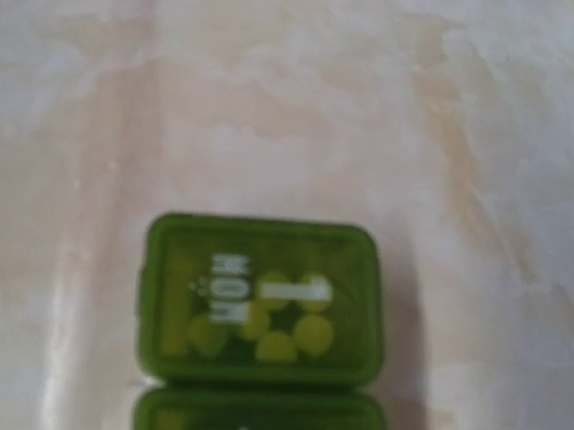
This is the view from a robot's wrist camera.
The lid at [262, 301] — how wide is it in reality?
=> Something like 2.7 cm.
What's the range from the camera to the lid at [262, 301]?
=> Its depth is about 8.8 cm.
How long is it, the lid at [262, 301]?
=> It comes to about 4.0 cm.
